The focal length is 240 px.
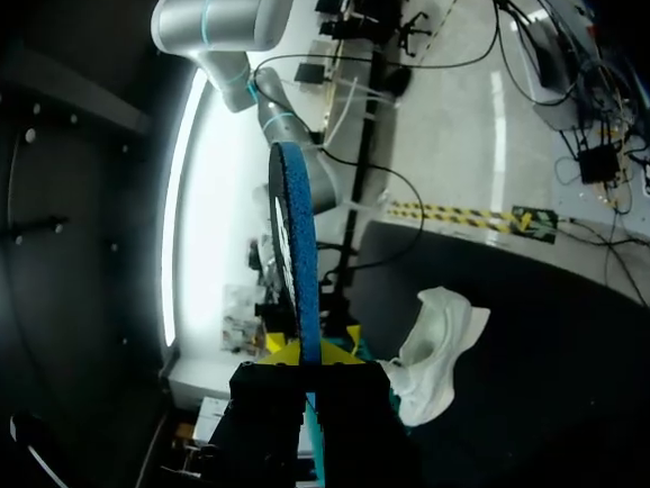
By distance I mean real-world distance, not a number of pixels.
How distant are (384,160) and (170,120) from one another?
2891mm

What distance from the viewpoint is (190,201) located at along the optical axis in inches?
112.23

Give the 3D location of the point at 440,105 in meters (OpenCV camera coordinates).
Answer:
(0.982, -1.167, 1.579)

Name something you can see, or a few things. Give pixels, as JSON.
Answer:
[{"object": "insole", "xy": [295, 256]}]

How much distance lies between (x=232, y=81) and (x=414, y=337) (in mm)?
621

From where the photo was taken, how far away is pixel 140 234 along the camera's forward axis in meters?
2.588

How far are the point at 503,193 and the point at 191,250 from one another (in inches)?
136.85

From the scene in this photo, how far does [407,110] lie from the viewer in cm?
211.7

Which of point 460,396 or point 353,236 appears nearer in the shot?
point 460,396

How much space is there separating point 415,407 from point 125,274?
3576 mm

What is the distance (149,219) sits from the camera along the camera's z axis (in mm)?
2669

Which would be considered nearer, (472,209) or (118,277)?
(472,209)

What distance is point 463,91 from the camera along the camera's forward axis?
126.7 cm

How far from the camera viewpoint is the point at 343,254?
3307 millimetres

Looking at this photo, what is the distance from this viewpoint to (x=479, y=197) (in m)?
1.192

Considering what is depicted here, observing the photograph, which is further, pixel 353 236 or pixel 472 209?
pixel 353 236

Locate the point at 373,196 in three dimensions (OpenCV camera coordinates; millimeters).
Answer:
(600, -584, 2827)

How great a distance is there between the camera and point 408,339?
362mm
